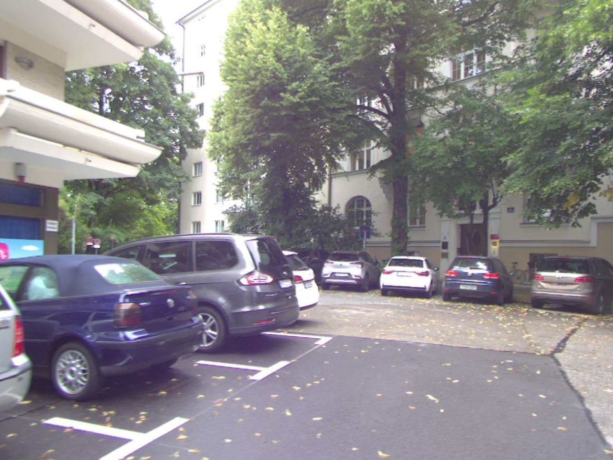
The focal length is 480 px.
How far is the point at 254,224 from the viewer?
29.8m

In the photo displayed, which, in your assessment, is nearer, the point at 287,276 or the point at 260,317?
the point at 260,317

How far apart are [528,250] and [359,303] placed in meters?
14.7

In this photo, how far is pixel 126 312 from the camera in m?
4.54

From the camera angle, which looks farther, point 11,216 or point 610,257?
point 610,257

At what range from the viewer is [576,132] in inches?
513

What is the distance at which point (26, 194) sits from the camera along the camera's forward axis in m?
10.3

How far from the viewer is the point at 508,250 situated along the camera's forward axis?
25212 millimetres

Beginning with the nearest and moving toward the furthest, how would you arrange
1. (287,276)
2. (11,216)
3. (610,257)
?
(287,276)
(11,216)
(610,257)

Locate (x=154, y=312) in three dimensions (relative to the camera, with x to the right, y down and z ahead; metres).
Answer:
(-1.60, 0.84, 4.96)

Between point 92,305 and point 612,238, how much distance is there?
908 inches

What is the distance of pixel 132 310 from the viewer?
4.69m

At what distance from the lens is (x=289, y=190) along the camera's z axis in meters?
27.4

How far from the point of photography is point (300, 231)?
25955 mm

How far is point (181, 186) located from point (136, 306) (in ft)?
147

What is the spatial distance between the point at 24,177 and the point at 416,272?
40.2 ft

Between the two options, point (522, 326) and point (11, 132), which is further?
point (522, 326)

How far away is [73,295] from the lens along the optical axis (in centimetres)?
469

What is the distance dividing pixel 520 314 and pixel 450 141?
6.77 m

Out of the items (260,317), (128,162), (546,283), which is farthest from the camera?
(546,283)

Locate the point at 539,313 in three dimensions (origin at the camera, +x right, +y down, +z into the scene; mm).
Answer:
(5619, 1957, 12291)

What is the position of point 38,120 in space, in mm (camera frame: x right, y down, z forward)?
(-4832, -1899, 8393)

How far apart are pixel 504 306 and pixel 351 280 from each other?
21.2 feet
